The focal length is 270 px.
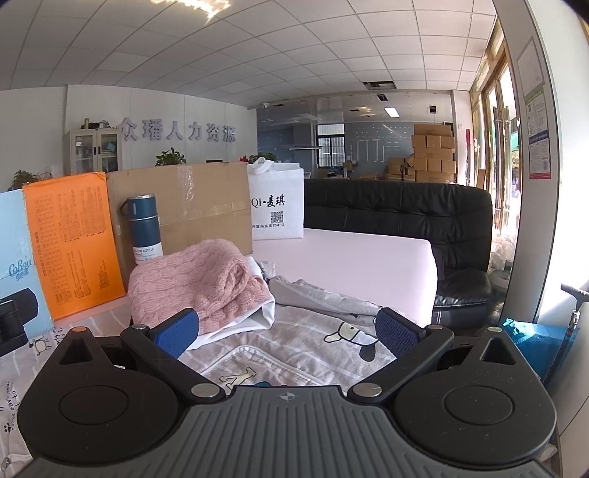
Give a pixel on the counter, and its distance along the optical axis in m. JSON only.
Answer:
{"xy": [353, 265], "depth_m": 0.694}

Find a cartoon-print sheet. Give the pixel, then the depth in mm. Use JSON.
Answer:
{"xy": [294, 353], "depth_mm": 328}

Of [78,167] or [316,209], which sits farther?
[78,167]

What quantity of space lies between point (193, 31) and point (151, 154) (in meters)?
2.331

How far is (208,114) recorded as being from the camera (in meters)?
4.897

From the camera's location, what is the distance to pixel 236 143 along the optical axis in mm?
5660

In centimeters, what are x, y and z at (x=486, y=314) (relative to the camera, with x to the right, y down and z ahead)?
(94.0, 32.1, 100.1)

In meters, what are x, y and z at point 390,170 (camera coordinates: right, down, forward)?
(2.461, -1.746, 5.927)

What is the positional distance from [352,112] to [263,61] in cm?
291.1

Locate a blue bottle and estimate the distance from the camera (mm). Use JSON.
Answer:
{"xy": [144, 229], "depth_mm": 505}

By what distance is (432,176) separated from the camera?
11.332 ft

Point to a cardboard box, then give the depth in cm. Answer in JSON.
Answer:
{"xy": [206, 198], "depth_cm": 69.2}

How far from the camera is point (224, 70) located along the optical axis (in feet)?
11.476

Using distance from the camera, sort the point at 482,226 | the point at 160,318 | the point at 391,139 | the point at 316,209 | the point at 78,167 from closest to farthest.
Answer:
the point at 160,318
the point at 482,226
the point at 316,209
the point at 78,167
the point at 391,139

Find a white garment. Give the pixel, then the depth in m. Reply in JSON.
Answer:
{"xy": [254, 320], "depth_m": 0.412}

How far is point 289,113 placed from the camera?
5.842 metres

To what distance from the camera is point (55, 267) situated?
41.0 cm

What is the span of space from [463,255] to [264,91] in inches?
186.34

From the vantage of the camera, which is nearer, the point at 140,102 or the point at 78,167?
the point at 78,167

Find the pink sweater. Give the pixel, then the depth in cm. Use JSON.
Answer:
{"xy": [198, 283], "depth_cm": 40.0}

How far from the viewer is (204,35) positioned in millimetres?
2314

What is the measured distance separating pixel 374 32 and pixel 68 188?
10.778ft

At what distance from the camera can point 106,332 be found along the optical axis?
1.310ft
